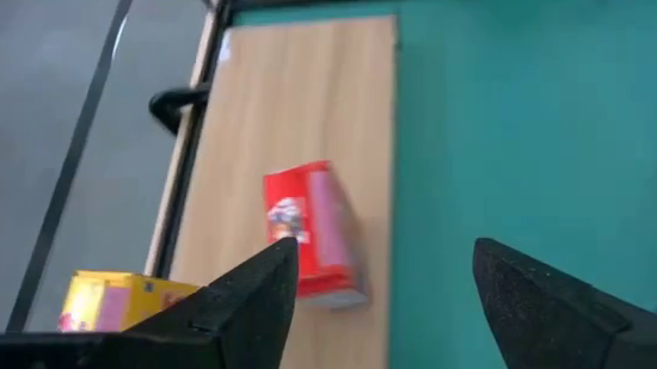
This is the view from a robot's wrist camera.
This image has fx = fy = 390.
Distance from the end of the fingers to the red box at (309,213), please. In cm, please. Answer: 11 centimeters.
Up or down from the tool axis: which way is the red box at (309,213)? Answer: Down.
